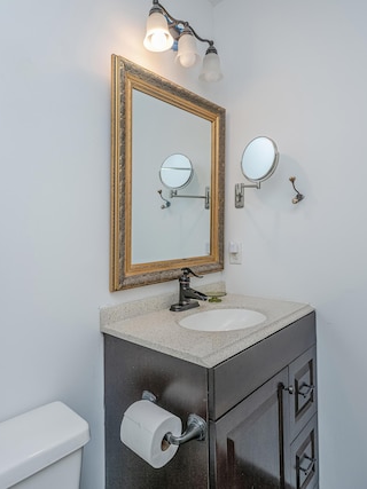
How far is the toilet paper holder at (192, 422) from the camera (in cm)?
80.8
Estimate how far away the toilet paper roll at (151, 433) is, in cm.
78.9
